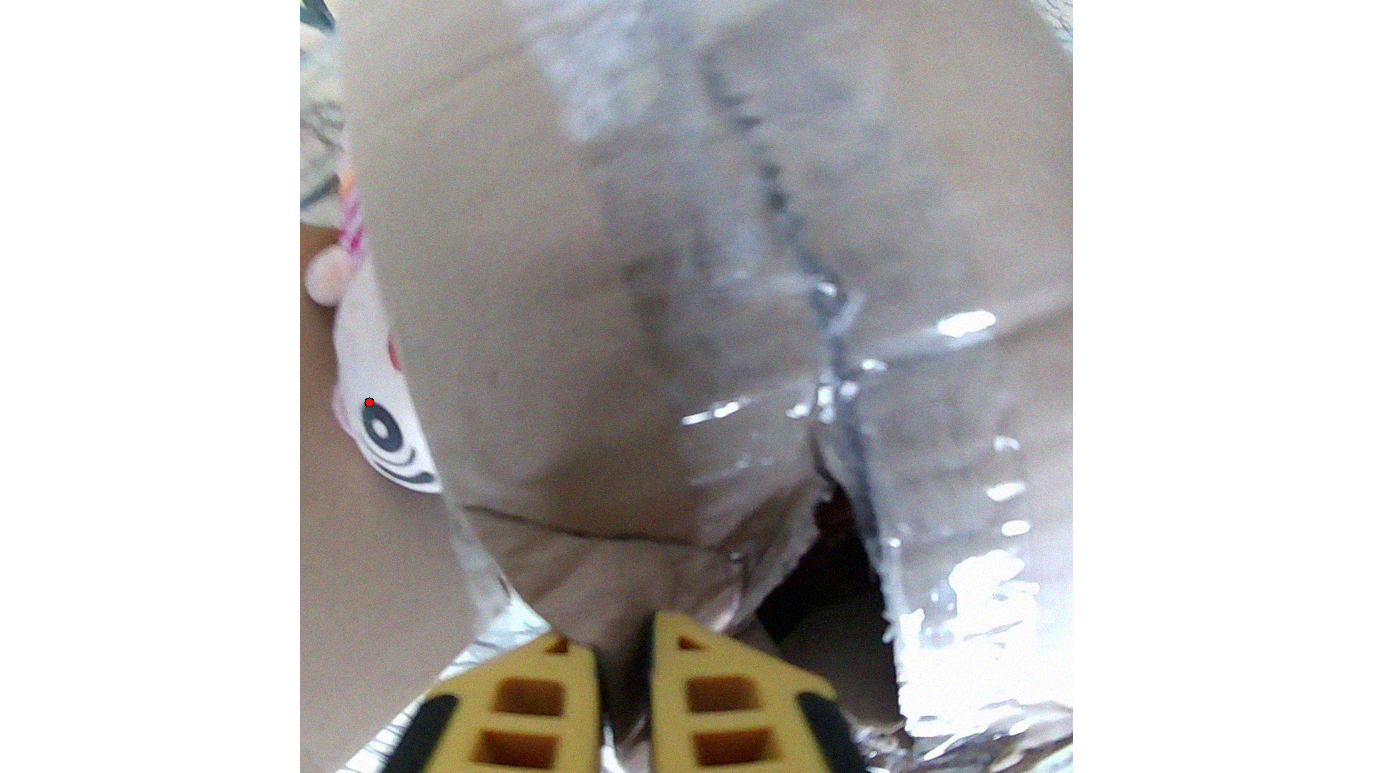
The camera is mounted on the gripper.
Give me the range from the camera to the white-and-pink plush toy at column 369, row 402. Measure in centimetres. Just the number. 17.0
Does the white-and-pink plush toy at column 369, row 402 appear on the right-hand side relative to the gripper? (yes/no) No
